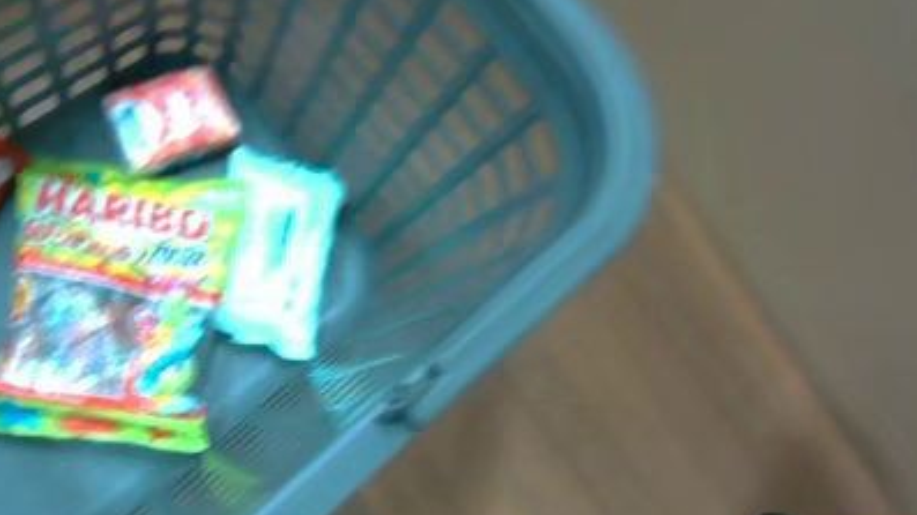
gripper opening for the colourful snack packet @ column 174, row 118: 0.076 m
